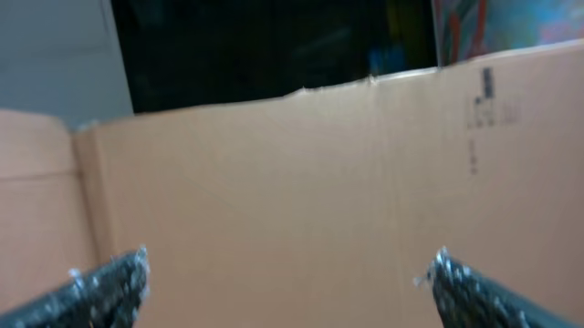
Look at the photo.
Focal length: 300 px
So how far away from us is the point at (411,310) in this picture? Measure in m. Digits only.
0.701
So how far away from us is the point at (269,183) in this picture? Measure in m. Digits only.
0.710
So how far away from us is the point at (385,194) in this picture? Measure in m. Digits only.
0.690
So how far away from us is the point at (116,43) in this picture? Measure in m. Digits only.
2.720
So how far away from us is the point at (148,203) in this picture? Measure in m. Digits only.
0.739
So how far away from us is the point at (311,112) in this picture? Measure in m. Digits only.
0.693
Find the real distance, not the image one, between the point at (411,310) and the point at (385,194). Measure in m. Digits only.
0.285
